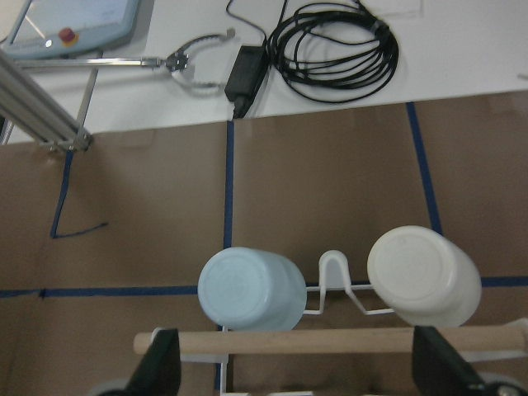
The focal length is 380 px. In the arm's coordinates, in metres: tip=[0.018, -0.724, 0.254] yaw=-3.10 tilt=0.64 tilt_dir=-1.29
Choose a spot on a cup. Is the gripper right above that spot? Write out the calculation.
Cup: at (252, 289)
Where the gripper would land: (327, 378)
Offset right in the image ≈ -0.038 m
Offset up in the image ≈ 0.046 m
Image right, in the arm's axes = (cos(yaw), sin(yaw)) = (cos(-3.10), sin(-3.10)) = (-0.999, -0.042)
Image up, in the arm's axes = (-sin(yaw), cos(yaw)) = (0.042, -0.999)
Move = offset right * image right + offset up * image up = -0.038 * (-0.999, -0.042) + 0.046 * (0.042, -0.999) = (0.040, -0.044) m
New position = tip + move = (0.018, -0.724) + (0.040, -0.044) = (0.058, -0.768) m
Distance to move = sqrt(0.040^2 + (-0.044)^2) = 0.059 m
Lined up (within 0.02 m)? 0.059 >= 0.02, so no
